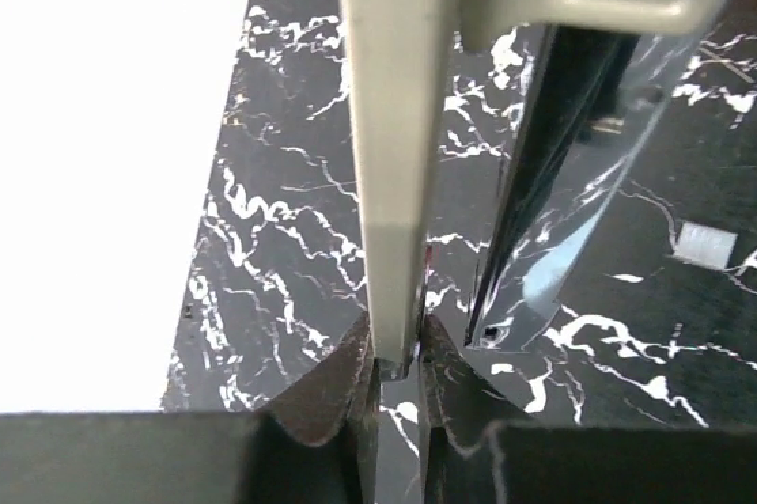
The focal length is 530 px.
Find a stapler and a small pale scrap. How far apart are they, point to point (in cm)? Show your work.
Stapler: pixel (401, 106), depth: about 5.4 cm
Small pale scrap: pixel (703, 245), depth: about 17.3 cm
Difference across the image: about 9.9 cm
Depth difference = 17.3 - 5.4 = 11.9 cm
Straight-line distance = sqrt(difference across the image^2 + depth difference^2) = sqrt(9.9^2 + 11.9^2) = 15.5 cm
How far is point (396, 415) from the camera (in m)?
0.28
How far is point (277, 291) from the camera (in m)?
0.39
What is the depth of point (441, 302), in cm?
26.3
